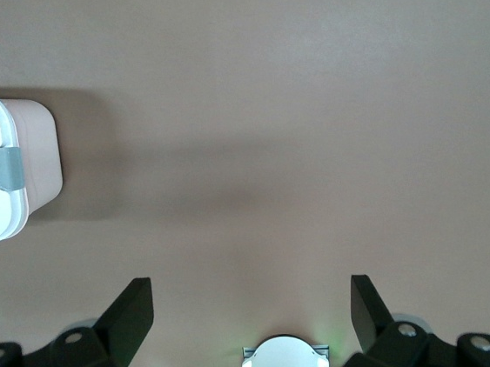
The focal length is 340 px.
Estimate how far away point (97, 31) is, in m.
0.593
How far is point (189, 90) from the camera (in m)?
0.611
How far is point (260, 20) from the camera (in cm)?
58.0
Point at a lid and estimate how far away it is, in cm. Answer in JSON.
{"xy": [10, 195], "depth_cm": 50.0}
